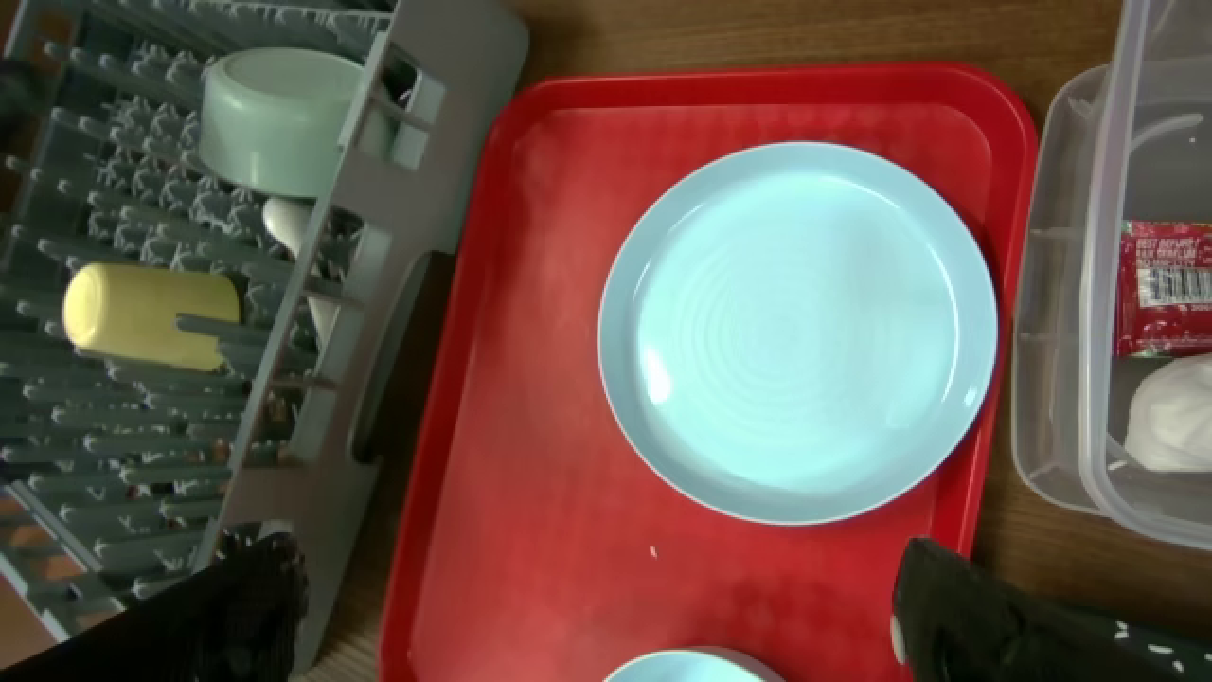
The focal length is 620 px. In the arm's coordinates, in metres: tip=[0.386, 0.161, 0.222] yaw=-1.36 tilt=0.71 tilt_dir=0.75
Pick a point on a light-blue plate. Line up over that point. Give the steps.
Light-blue plate: at (798, 323)
Going straight down, the gripper lands at: (789, 483)
Error right in the image ≈ 0.008 m
Error up in the image ≈ 0.078 m
Image right, in the arm's axes = (cos(yaw), sin(yaw)) = (cos(-1.36), sin(-1.36)) = (0.209, -0.978)
Image up, in the arm's axes = (-sin(yaw), cos(yaw)) = (0.978, 0.209)
Move = error right * image right + error up * image up = 0.008 * (0.209, -0.978) + 0.078 * (0.978, 0.209) = (0.078, 0.008) m
Goal = tip + move = (0.386, 0.161) + (0.078, 0.008) = (0.464, 0.169) m
Length of the move = sqrt(0.078^2 + 0.008^2) = 0.078 m
Lined up before the move (within 0.02 m)? 0.078 >= 0.02, so no
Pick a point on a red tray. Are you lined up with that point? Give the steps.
Red tray: at (565, 571)
Going straight down, the gripper lands at: (789, 483)
Error right in the image ≈ -0.125 m
Error up in the image ≈ -0.053 m
Image right, in the arm's axes = (cos(yaw), sin(yaw)) = (cos(-1.36), sin(-1.36)) = (0.209, -0.978)
Image up, in the arm's axes = (-sin(yaw), cos(yaw)) = (0.978, 0.209)
Move = error right * image right + error up * image up = -0.125 * (0.209, -0.978) + (-0.053) * (0.978, 0.209) = (-0.078, 0.111) m
Goal = tip + move = (0.386, 0.161) + (-0.078, 0.111) = (0.308, 0.272) m
Length of the move = sqrt((-0.078)^2 + 0.111^2) = 0.136 m
Lined up (within 0.02 m)? 0.136 >= 0.02, so no
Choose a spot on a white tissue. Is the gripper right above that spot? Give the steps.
White tissue: at (1167, 444)
Going straight down, the gripper lands at: (789, 483)
Error right in the image ≈ 0.135 m
Error up in the image ≈ 0.019 m
Image right, in the arm's axes = (cos(yaw), sin(yaw)) = (cos(-1.36), sin(-1.36)) = (0.209, -0.978)
Image up, in the arm's axes = (-sin(yaw), cos(yaw)) = (0.978, 0.209)
Move = error right * image right + error up * image up = 0.135 * (0.209, -0.978) + 0.019 * (0.978, 0.209) = (0.047, -0.128) m
Goal = tip + move = (0.386, 0.161) + (0.047, -0.128) = (0.433, 0.033) m
Length of the move = sqrt(0.047^2 + (-0.128)^2) = 0.136 m
Lined up (within 0.02 m)? 0.136 >= 0.02, so no
